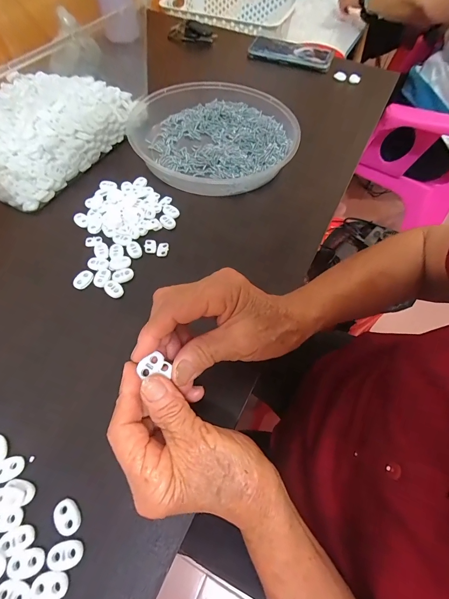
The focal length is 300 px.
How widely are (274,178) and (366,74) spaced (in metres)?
0.386

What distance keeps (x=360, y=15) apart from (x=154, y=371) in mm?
1286

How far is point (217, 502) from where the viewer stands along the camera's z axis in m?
0.175

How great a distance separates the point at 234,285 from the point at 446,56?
111.5 centimetres

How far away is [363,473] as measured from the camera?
0.818 ft

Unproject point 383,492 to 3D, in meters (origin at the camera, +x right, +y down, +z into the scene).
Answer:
(0.120, 0.146, 0.227)

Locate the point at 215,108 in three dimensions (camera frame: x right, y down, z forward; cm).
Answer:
(-1.4, -30.2, 47.6)

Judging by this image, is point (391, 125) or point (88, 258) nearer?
point (88, 258)

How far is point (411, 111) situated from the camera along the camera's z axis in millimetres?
746

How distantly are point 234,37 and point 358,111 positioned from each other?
0.324 metres

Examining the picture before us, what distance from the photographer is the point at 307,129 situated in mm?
722

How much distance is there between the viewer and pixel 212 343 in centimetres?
20.8

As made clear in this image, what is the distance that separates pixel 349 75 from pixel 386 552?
70.4cm

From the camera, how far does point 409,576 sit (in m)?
0.189

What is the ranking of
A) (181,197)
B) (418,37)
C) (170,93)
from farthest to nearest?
(418,37) → (170,93) → (181,197)

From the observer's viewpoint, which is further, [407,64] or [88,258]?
[407,64]

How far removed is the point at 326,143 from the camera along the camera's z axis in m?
0.746

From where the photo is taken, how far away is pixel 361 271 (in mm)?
279

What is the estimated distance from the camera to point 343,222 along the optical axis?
2.589 feet

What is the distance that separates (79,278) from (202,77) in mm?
577

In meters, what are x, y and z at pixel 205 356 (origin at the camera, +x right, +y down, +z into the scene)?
(-0.013, 0.040, 0.209)

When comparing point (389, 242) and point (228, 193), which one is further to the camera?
point (228, 193)

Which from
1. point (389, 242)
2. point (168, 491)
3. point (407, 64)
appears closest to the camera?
point (168, 491)
